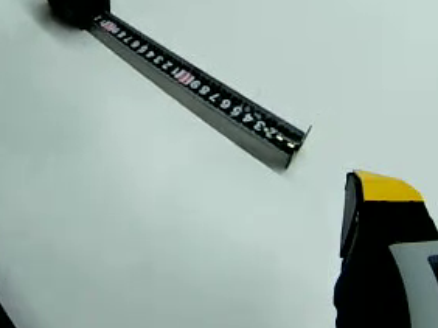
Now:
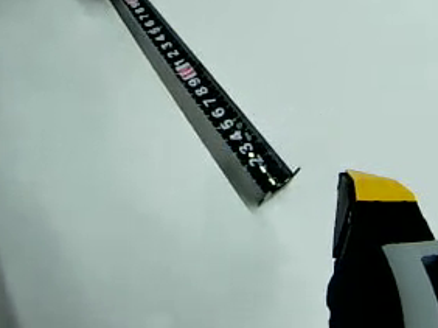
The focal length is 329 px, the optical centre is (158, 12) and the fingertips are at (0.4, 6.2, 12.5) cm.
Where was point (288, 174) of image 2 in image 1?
[301, 135]
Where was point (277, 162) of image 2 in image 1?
[288, 128]
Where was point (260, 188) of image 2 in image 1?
[284, 152]
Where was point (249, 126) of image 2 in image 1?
[256, 107]
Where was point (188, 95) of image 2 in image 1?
[194, 96]
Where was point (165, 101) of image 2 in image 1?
[171, 108]
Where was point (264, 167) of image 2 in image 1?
[280, 135]
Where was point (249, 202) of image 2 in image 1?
[276, 166]
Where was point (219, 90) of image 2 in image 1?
[220, 85]
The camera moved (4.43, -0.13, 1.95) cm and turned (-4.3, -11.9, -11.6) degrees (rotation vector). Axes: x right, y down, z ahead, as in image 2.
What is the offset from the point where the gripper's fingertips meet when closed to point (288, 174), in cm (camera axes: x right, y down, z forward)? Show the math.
Same point in image 1: (301, 135)
Lens distortion: large, but it mostly cancels out here
Without the rotation = (301, 135) rotated by (4.3, 11.9, 11.6) degrees = (356, 155)
Shift in x = 356 - 288 = 68 px
Pixels from centre = 356 - 158 = 198 px
Depth = (focal length * move right - pixels from centre * move ahead) / shift = (329 * 4.43 - 198 * 1.95) / 68 = (1457.47 - 386.1) / 68 = 1071.37 / 68 = 15.8 cm
Right of the camera ~ 7.2 cm
Down from the camera ~ 9.1 cm
Offset = (right, down, depth) - fingertips = (7.2, 9.1, 15.8) - (0.4, 6.2, 12.5) = (6.8, 2.9, 3.3) cm
Between the fingers? no
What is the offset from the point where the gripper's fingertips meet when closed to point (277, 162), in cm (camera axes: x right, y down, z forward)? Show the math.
Same point in image 1: (288, 128)
Lens distortion: large, but it mostly cancels out here
Without the rotation = (288, 128) rotated by (4.3, 11.9, 11.6) degrees = (343, 144)
Shift in x = 343 - 277 = 66 px
Pixels from centre = 343 - 158 = 185 px
Depth = (focal length * move right - pixels from centre * move ahead) / shift = (329 * 4.43 - 185 * 1.95) / 66 = (1457.47 - 360.75) / 66 = 1096.72 / 66 = 16.6 cm
Right of the camera ~ 6.9 cm
Down from the camera ~ 8.5 cm
Offset = (right, down, depth) - fingertips = (6.9, 8.5, 16.6) - (0.4, 6.2, 12.5) = (6.5, 2.3, 4.1) cm
Between the fingers? no
